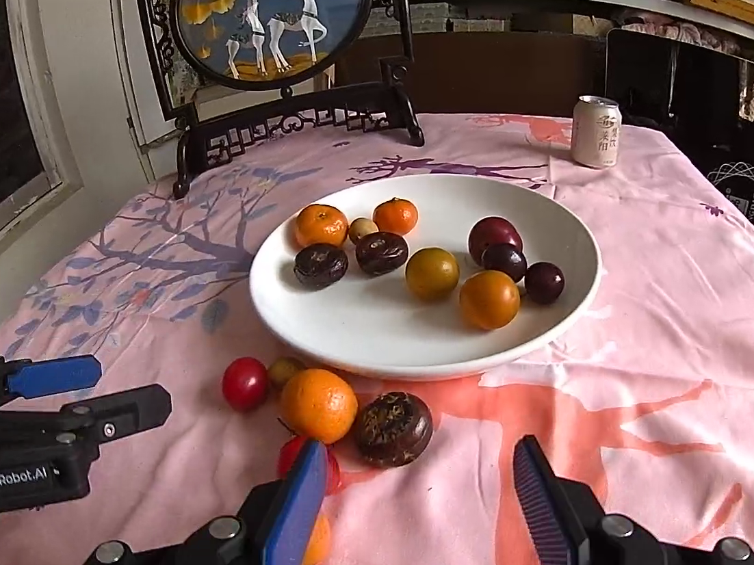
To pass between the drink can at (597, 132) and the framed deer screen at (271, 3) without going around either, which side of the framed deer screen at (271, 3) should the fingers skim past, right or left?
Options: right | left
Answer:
right
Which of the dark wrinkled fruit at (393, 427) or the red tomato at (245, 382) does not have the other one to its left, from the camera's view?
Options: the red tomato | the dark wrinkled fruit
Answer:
the red tomato
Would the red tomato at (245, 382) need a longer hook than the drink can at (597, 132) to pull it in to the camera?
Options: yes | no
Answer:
no
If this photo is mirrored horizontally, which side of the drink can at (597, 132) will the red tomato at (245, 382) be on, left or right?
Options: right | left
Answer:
right
